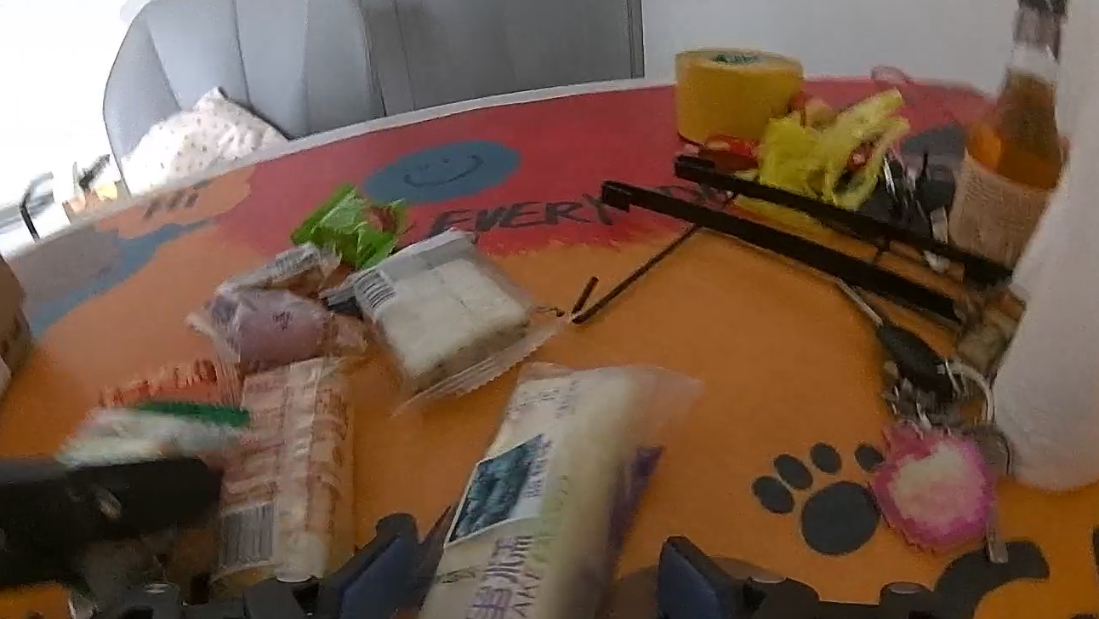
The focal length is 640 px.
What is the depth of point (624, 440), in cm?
16.1
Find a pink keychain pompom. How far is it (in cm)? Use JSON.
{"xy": [933, 490], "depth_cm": 15.9}
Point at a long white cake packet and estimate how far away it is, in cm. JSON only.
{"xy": [542, 507], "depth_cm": 14.2}
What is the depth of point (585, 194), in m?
0.320
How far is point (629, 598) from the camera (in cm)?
15.9
